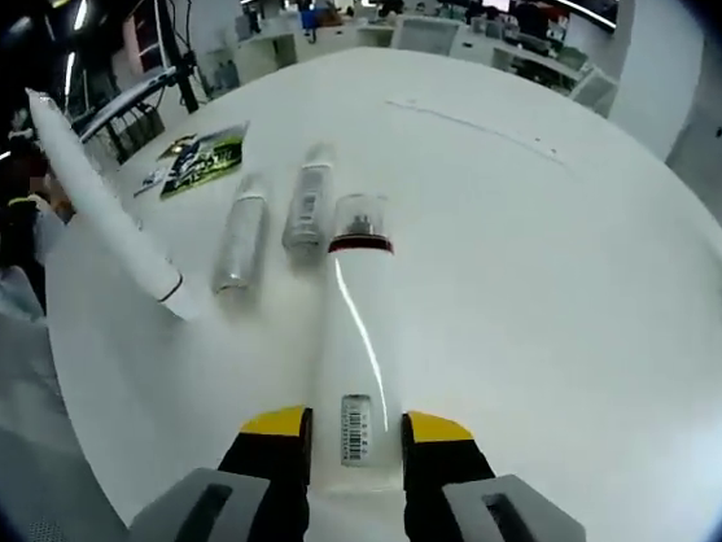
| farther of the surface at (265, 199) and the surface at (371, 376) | The surface at (265, 199). |
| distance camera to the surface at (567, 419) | 117 mm. |
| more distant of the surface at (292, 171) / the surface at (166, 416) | The surface at (292, 171). |
